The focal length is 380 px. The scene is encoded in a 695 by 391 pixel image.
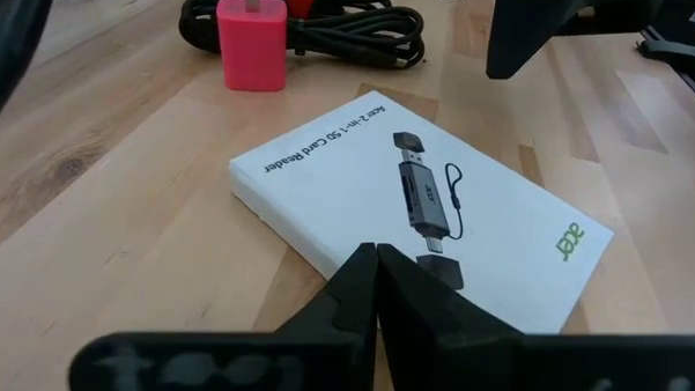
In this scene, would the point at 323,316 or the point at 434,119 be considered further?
the point at 434,119

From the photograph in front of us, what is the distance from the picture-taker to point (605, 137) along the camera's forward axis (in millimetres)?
220

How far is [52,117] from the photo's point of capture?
17.0 centimetres

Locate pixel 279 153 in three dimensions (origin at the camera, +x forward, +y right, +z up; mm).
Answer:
(152, -28, 17)

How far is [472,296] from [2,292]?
146mm

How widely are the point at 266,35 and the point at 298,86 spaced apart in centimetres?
3.6

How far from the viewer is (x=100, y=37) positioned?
0.225 metres

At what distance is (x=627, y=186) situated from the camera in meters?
0.190

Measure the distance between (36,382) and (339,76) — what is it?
19.8 centimetres

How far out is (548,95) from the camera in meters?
0.248

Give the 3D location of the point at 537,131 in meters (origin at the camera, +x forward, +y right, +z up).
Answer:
(0.214, 0.108, 0.036)

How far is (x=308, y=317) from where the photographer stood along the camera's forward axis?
6.4 centimetres

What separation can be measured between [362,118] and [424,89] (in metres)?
0.077

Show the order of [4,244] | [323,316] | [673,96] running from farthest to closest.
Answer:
[673,96] > [4,244] > [323,316]

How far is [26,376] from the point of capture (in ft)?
0.325

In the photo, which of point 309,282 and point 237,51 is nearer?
point 309,282

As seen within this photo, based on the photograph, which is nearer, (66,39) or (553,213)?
(553,213)

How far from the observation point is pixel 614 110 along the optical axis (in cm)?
24.6

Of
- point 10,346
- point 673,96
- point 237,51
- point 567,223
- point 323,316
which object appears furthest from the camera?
point 673,96

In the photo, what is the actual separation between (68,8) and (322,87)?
182mm

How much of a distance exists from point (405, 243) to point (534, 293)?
0.045 meters

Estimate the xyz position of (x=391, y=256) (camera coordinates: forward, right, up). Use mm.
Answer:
(95, 11, -15)

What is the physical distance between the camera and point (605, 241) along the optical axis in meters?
0.146
